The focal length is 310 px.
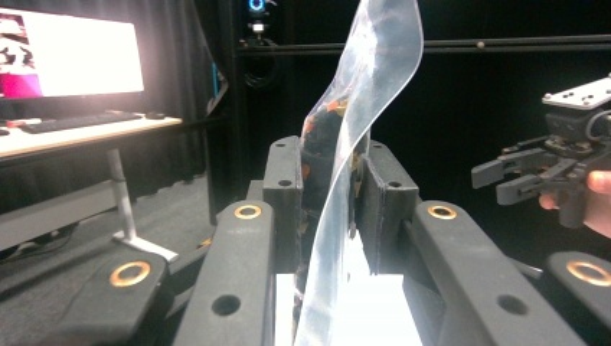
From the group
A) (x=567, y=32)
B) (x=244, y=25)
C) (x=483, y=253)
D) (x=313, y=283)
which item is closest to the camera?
(x=483, y=253)

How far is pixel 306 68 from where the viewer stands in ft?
4.181

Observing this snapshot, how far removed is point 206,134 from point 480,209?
1.174 metres

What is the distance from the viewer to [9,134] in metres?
1.133

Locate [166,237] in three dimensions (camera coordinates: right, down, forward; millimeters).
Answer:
(-824, 378, 1847)

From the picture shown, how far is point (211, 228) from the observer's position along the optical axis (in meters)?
1.949

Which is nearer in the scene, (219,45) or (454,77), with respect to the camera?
(454,77)

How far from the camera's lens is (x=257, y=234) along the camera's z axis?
70 millimetres

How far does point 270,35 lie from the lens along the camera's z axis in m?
1.334

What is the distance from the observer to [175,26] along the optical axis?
2305 millimetres

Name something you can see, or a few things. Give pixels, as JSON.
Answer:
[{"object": "bag", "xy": [360, 130]}]

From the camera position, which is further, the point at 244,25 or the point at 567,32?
the point at 244,25

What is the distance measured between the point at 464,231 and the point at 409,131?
1098mm

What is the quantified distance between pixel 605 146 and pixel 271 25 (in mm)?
1245

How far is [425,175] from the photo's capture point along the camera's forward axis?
1114 millimetres

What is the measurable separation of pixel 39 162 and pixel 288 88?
0.898 metres

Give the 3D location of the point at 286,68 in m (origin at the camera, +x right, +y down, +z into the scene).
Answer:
(-0.083, -0.445, 1.327)

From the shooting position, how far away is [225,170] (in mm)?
1584
